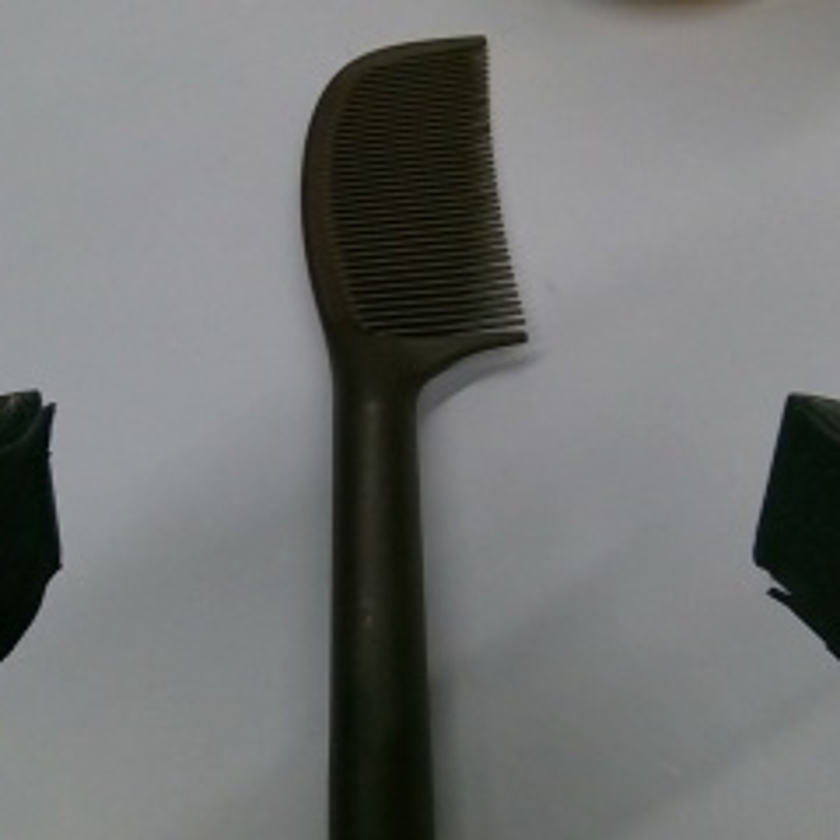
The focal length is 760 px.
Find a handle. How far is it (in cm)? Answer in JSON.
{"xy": [397, 785], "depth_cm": 13.2}
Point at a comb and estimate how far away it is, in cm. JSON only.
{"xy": [400, 218], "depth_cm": 19.3}
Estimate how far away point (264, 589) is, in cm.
16.8
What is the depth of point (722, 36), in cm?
20.2
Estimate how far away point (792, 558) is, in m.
0.092
